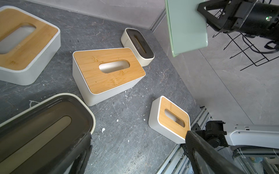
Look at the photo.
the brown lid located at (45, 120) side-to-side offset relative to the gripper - Left by 186 mm
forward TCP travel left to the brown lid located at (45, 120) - 79 mm
